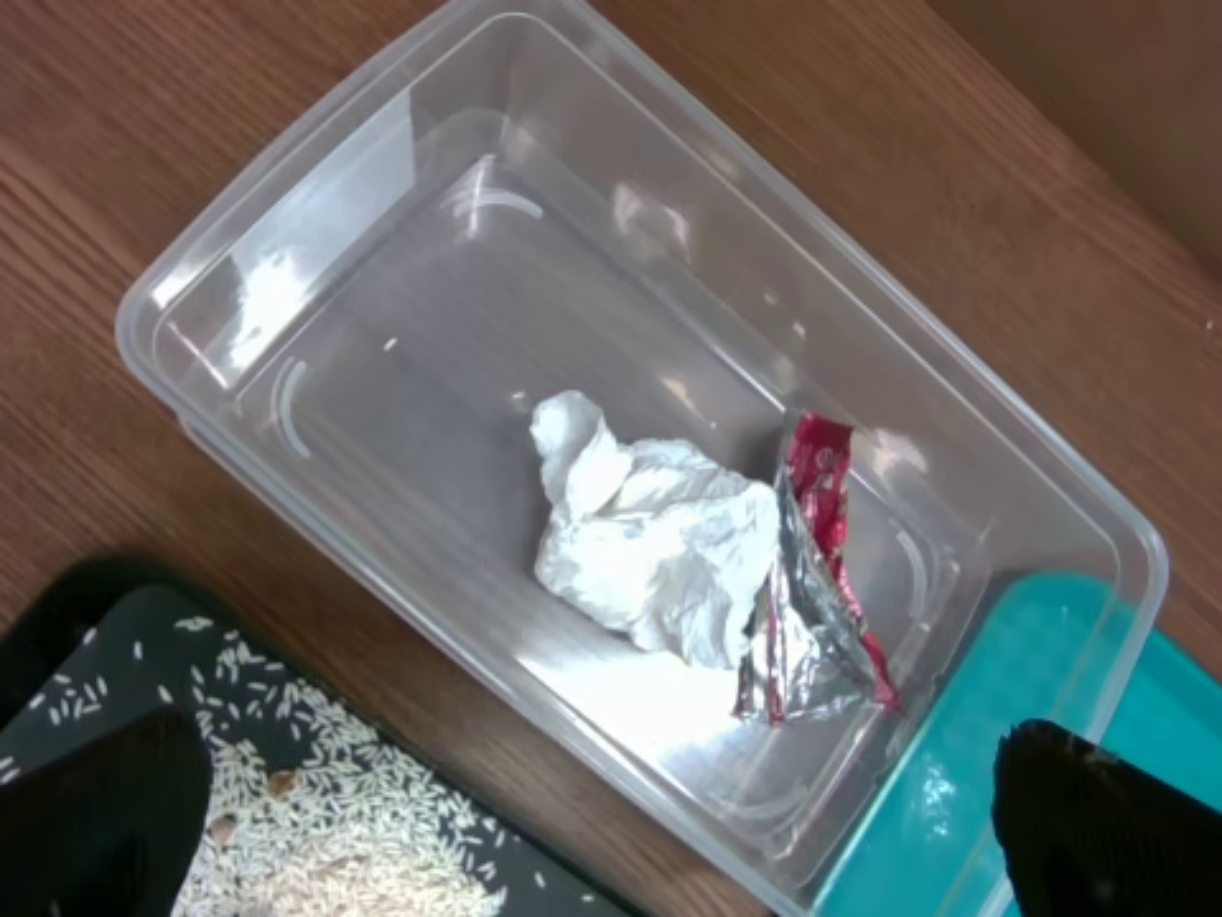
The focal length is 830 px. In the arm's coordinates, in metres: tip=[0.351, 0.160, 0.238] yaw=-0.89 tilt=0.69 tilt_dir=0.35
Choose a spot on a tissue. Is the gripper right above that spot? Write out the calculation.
Tissue: at (663, 523)
Where the gripper would land: (444, 660)
Error right in the picture ~ 0.076 m
Error up in the picture ~ 0.053 m
Picture right, in the arm's axes = (cos(yaw), sin(yaw)) = (cos(-0.89), sin(-0.89)) = (0.629, -0.777)
Picture up, in the arm's axes = (-sin(yaw), cos(yaw)) = (0.777, 0.629)
Move = error right * picture right + error up * picture up = 0.076 * (0.629, -0.777) + 0.053 * (0.777, 0.629) = (0.089, -0.026) m
New position = tip + move = (0.351, 0.160) + (0.089, -0.026) = (0.440, 0.134) m
Length of the move = sqrt(0.089**2 + (-0.026)**2) = 0.093 m
Lined up (within 0.02 m)? 0.093 >= 0.02, so no
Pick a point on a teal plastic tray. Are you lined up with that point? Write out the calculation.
Teal plastic tray: at (922, 864)
Where the gripper would land: (444, 660)
Error right in the picture ~ 0.209 m
Error up in the picture ~ -0.088 m
Picture right, in the arm's axes = (cos(yaw), sin(yaw)) = (cos(-0.89), sin(-0.89)) = (0.629, -0.777)
Picture up, in the arm's axes = (-sin(yaw), cos(yaw)) = (0.777, 0.629)
Move = error right * picture right + error up * picture up = 0.209 * (0.629, -0.777) + (-0.088) * (0.777, 0.629) = (0.063, -0.218) m
New position = tip + move = (0.351, 0.160) + (0.063, -0.218) = (0.414, -0.058) m
Length of the move = sqrt(0.063**2 + (-0.218)**2) = 0.227 m
Lined up (within 0.02 m)? 0.227 >= 0.02, so no
